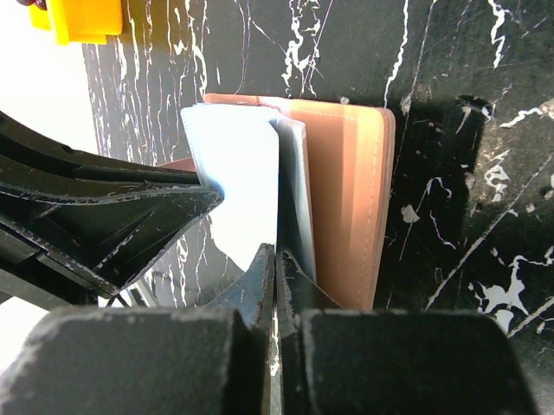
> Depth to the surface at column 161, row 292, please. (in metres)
about 0.417 metres
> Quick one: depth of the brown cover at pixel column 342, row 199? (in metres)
about 0.124 metres
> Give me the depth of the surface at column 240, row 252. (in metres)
about 0.203 metres
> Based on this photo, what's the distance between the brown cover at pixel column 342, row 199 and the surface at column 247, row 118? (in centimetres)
about 6.3 centimetres
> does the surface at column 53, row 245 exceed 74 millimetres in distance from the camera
yes
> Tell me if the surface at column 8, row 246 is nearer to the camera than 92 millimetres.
no
